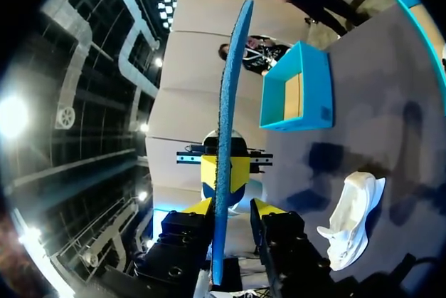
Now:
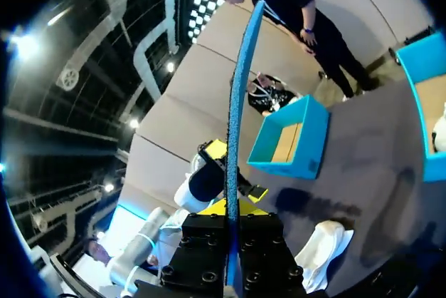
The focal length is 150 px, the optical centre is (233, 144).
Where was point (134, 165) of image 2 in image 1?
[156, 166]
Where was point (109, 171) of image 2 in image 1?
[138, 180]
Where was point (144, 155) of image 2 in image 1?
[161, 153]
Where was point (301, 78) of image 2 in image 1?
[289, 28]
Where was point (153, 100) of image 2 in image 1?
[153, 98]
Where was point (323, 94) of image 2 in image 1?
[316, 38]
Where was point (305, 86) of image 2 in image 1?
[295, 35]
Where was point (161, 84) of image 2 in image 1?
[156, 81]
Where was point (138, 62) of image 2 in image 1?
[125, 71]
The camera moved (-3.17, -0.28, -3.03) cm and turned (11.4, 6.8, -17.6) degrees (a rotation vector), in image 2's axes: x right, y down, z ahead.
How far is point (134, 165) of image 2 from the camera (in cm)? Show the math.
Match in image 1: (156, 166)
Lens distortion: too large to triangulate
Depth ≈ 157.2 cm
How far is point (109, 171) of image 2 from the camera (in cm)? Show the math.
Match in image 1: (138, 180)
Lens distortion: too large to triangulate
Depth ≈ 483.0 cm
